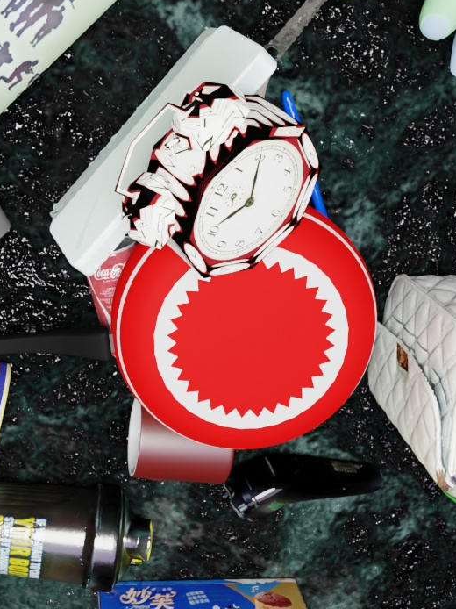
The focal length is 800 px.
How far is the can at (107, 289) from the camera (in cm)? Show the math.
Opposite edges: (130, 241), (105, 327)
True span parallel to the image plane: about 7.6 cm
Span in pixels = sqrt((130 - 105)^2 + (327 - 241)^2) = 90 px
Depth = focal length * true span / span in pixels = 800 * 7.6 / 90 = 67.6 cm
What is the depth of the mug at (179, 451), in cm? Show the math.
Opposite edges: (129, 423), (228, 476)
True span parallel to the image plane: about 10.2 cm
Span in pixels = sqrt((228 - 129)^2 + (476 - 423)^2) = 112 px
Depth = focal length * true span / span in pixels = 800 * 10.2 / 112 = 72.9 cm
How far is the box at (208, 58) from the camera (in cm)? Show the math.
Opposite edges: (251, 40), (66, 257)
True span parallel to the image plane: about 21.2 cm
Span in pixels = sqrt((251 - 66)^2 + (257 - 40)^2) = 285 px
Depth = focal length * true span / span in pixels = 800 * 21.2 / 285 = 59.5 cm
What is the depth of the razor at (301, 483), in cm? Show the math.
Opposite edges: (229, 500), (377, 467)
True span parallel to the image plane: about 14.4 cm
Span in pixels = sqrt((377 - 229)^2 + (500 - 467)^2) = 152 px
Depth = focal length * true span / span in pixels = 800 * 14.4 / 152 = 75.8 cm
